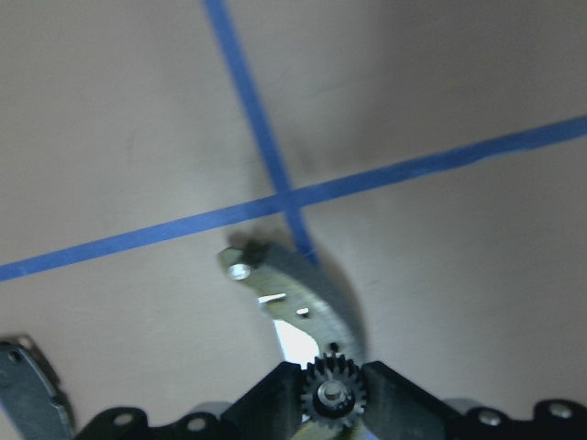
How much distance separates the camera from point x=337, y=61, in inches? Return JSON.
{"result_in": 7.3}
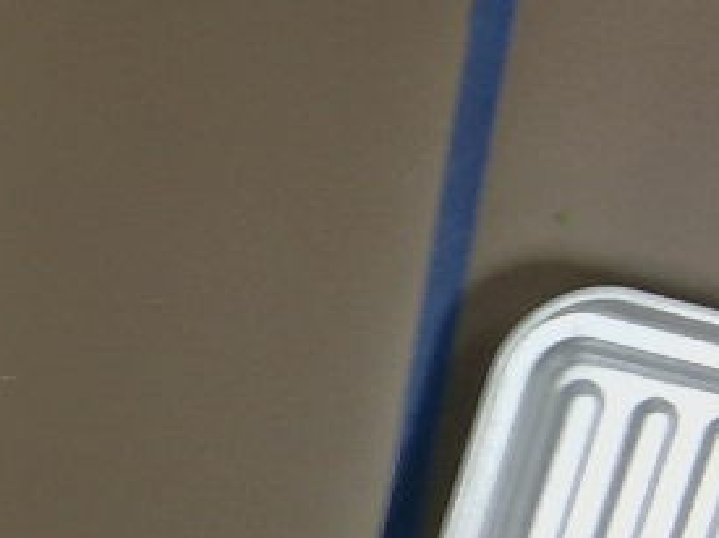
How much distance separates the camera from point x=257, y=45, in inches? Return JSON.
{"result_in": 11.3}
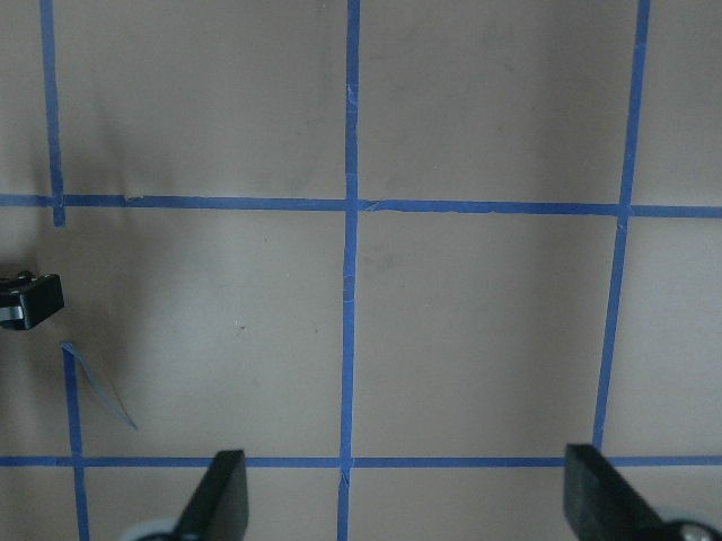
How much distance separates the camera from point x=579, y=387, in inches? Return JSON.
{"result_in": 19.3}
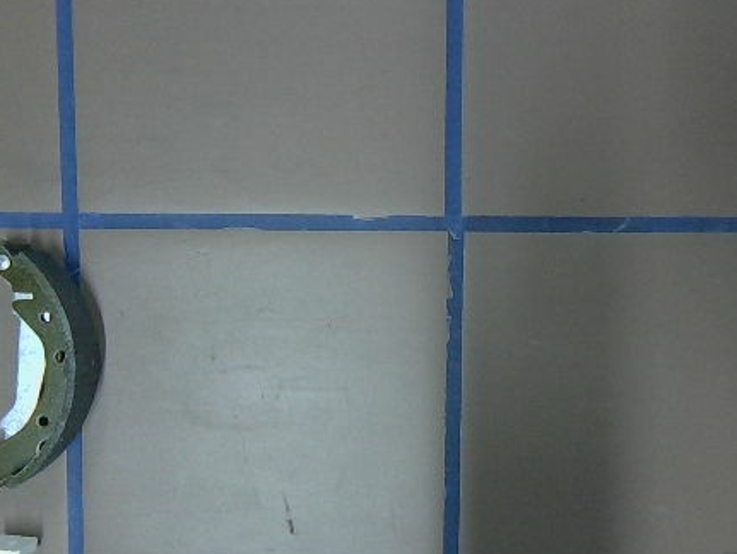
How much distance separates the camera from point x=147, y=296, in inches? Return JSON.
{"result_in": 19.9}
